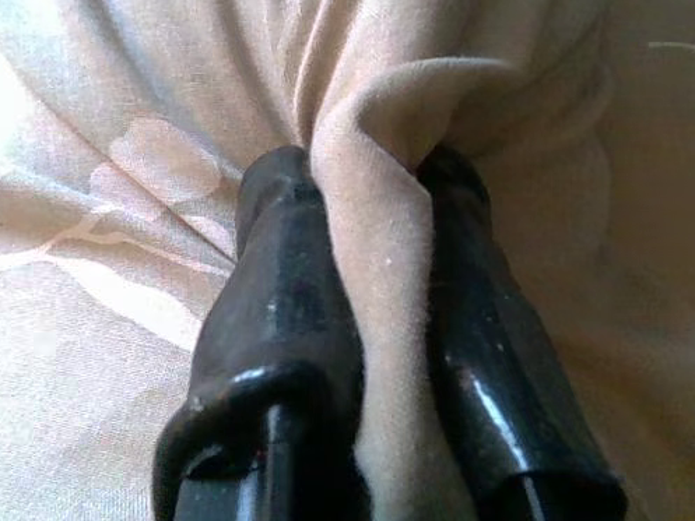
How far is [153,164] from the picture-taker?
9.3 centimetres

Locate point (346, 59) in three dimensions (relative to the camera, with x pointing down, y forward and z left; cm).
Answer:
(-2.6, 7.0, 0.0)

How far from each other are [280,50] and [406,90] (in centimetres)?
2.7

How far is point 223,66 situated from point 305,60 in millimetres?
20

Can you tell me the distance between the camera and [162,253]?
9.3 cm

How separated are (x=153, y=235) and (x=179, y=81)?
2.6cm

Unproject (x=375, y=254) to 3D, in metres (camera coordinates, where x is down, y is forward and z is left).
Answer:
(-0.001, 0.056, -0.003)

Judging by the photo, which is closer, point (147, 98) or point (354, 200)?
point (354, 200)

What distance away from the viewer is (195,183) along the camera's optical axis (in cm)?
9.2

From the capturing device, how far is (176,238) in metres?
0.093

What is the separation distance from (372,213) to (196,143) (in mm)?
46

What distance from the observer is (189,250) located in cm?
9.2

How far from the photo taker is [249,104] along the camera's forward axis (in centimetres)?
8.8

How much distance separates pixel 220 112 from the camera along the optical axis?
0.090 metres

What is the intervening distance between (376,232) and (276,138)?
37 mm

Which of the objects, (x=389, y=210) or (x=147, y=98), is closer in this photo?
(x=389, y=210)

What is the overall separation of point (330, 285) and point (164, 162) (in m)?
0.050

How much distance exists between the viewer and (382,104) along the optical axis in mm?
61

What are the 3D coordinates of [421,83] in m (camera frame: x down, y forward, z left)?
(-0.020, 0.063, -0.008)

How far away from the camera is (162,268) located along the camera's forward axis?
9.3 cm
